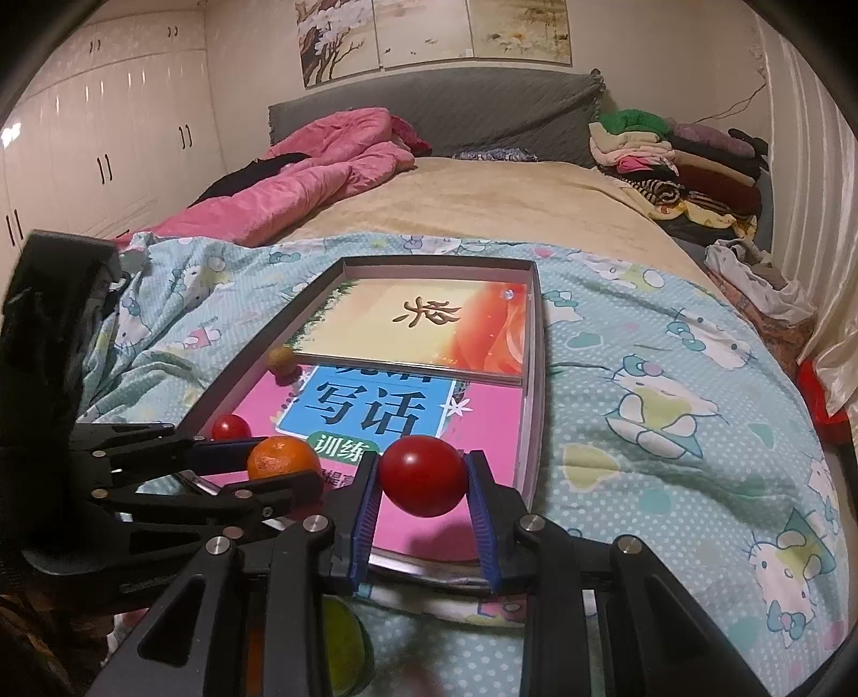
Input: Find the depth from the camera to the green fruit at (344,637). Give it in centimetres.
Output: approximately 10.5cm
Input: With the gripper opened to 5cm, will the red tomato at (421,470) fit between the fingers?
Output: yes
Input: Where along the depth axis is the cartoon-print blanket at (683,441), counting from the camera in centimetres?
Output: approximately 14.7cm
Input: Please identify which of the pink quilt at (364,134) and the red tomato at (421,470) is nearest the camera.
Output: the red tomato
